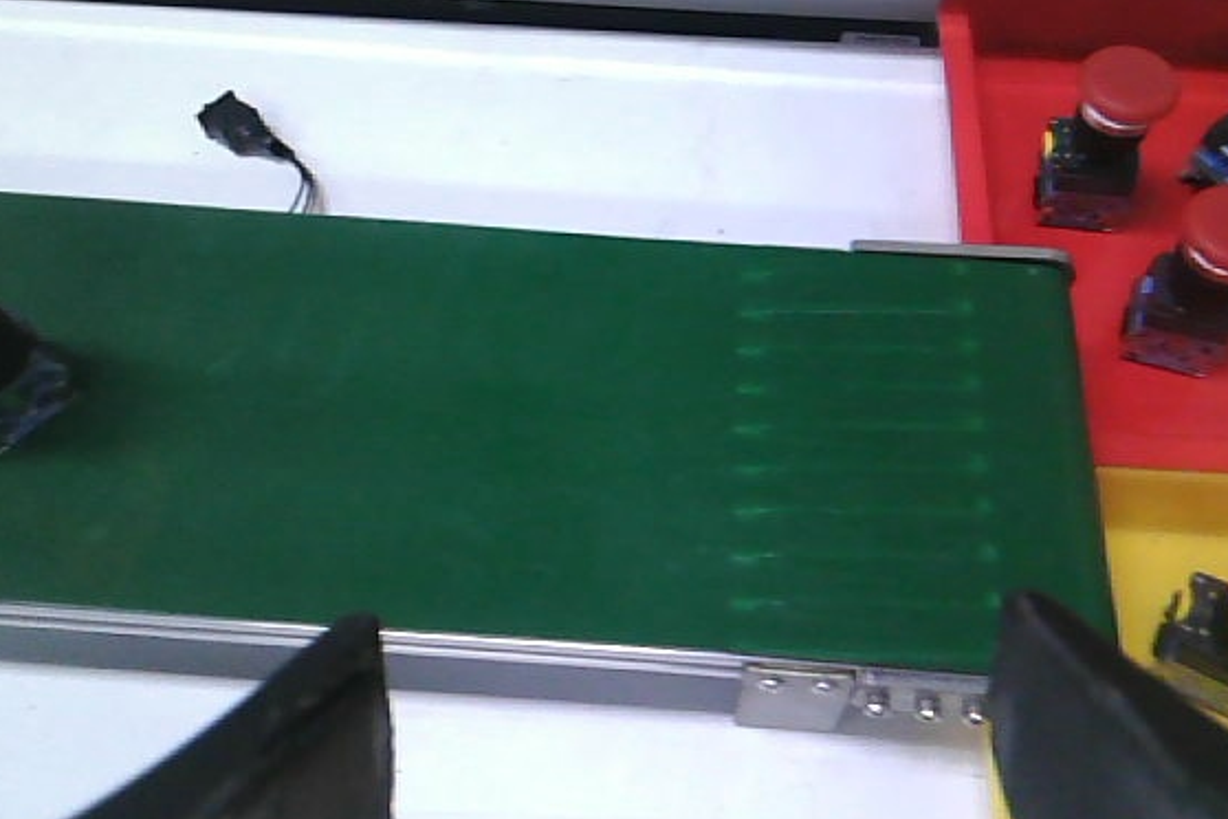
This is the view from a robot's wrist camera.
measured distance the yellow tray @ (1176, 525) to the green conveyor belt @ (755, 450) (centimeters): 16.9
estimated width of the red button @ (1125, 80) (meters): 0.036
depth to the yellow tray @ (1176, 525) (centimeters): 40.0
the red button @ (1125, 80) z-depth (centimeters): 41.2
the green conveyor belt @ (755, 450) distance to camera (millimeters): 347
